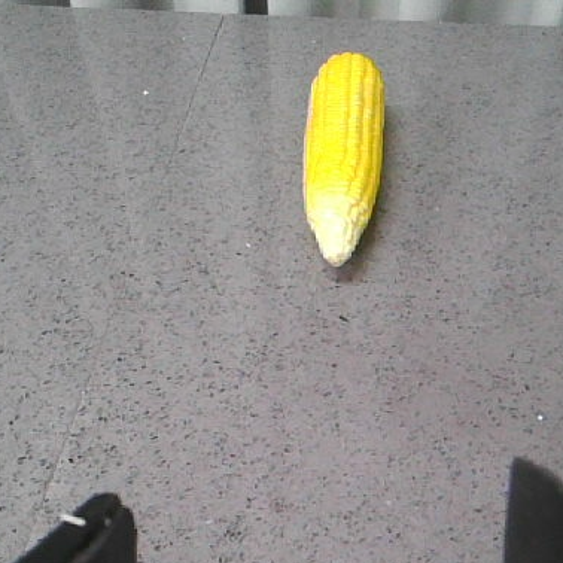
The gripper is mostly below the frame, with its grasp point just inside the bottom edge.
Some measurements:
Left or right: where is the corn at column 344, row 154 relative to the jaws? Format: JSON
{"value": "right"}
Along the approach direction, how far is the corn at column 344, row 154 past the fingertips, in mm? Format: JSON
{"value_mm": 334}
